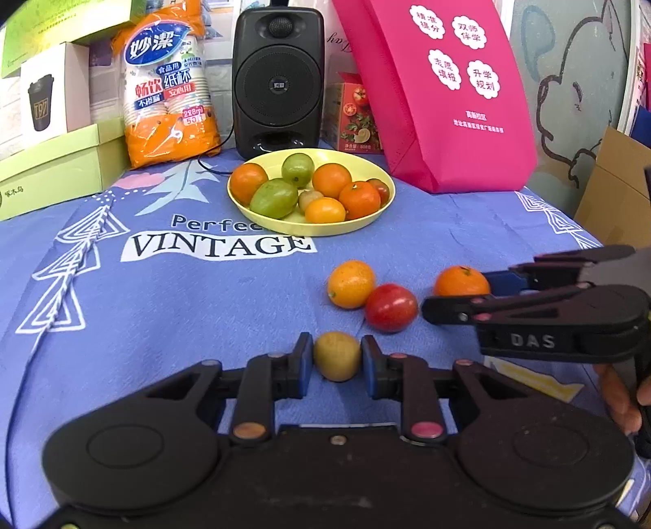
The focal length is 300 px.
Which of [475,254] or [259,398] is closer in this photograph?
[259,398]

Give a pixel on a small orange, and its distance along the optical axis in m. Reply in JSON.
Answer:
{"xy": [351, 283], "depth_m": 0.191}

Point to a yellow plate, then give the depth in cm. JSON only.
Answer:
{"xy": [379, 212], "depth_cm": 27.9}

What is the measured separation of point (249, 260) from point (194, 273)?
0.046 meters

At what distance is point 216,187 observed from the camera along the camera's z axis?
1.040 feet

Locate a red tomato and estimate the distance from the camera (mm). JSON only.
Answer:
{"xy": [391, 307], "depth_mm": 175}

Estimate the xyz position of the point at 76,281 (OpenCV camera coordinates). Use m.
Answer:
(-0.213, 0.011, 0.181)

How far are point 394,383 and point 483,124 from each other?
440 mm

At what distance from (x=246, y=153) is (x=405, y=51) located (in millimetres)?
262

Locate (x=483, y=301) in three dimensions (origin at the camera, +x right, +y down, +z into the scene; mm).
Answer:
(80, 18, 150)

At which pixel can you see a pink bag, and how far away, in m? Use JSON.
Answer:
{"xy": [444, 90], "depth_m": 0.351}

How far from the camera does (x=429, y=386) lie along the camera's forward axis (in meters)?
0.083

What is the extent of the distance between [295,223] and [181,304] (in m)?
0.117

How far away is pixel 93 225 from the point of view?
24.8 cm

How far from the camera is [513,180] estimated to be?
16.56 inches

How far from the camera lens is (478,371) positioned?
0.087 m

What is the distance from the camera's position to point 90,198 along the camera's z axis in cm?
28.4

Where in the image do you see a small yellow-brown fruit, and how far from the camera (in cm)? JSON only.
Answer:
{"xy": [337, 355], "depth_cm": 13.9}

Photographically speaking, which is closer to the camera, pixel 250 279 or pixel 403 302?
pixel 403 302

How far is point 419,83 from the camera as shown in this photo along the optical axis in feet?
1.072

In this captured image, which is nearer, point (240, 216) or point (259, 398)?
point (259, 398)

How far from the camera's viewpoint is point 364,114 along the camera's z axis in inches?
16.23

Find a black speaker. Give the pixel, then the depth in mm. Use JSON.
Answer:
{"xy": [278, 77], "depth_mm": 338}
